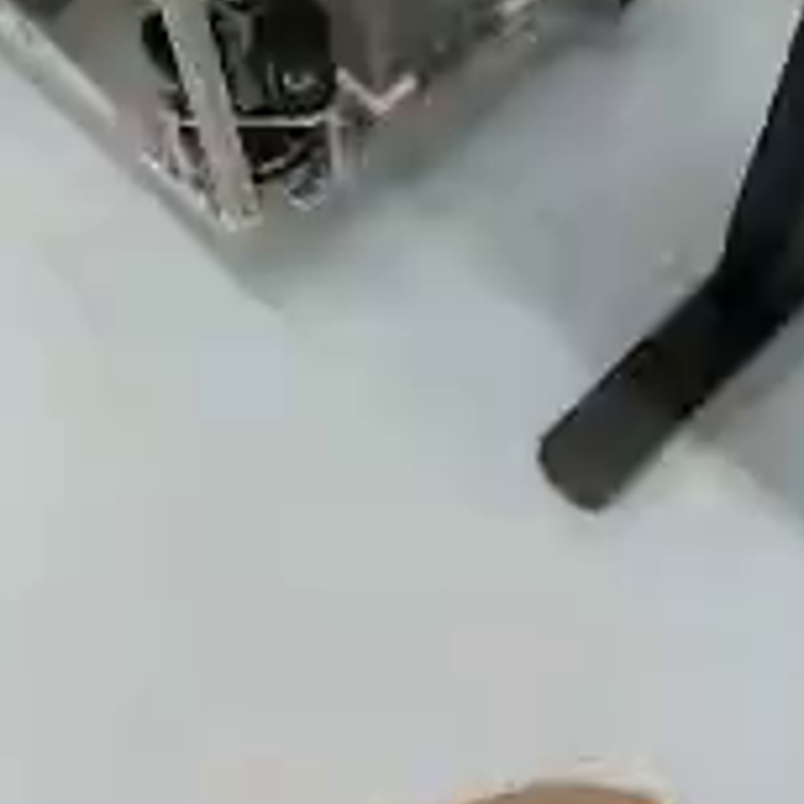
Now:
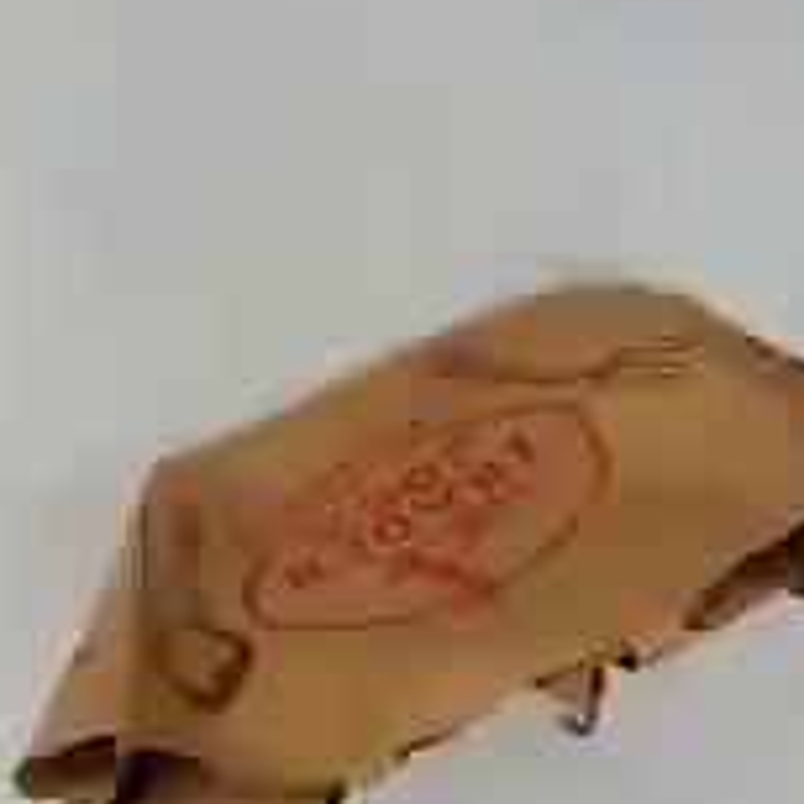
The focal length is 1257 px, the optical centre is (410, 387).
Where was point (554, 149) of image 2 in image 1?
[545, 666]
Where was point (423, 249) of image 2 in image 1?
[428, 740]
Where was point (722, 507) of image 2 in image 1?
out of view
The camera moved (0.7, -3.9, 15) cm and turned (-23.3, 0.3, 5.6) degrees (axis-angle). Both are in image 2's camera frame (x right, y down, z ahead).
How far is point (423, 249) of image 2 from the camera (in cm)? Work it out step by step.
Same point in image 1: (428, 740)
Lens distortion: small
Corrected for the turn = (428, 740) rotated by (23.3, -0.3, -5.6) degrees = (429, 217)
Parallax in y = 217 − 249 = -32 px
Pixels from centre = 217 − 387 = -170 px
Depth = (focal length × move down − pixels from centre × move ahead) ÷ parallax = (1257 × (-3.9) − (-170) × 15) ÷ (-32) = (-4902.3 − (-2550)) ÷ (-32) = -2352.3 ÷ (-32) = 73.5 cm
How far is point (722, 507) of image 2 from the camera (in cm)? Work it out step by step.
Same point in image 1: out of view, so can't triangulate
Depth by eye ≈ 45.9 cm
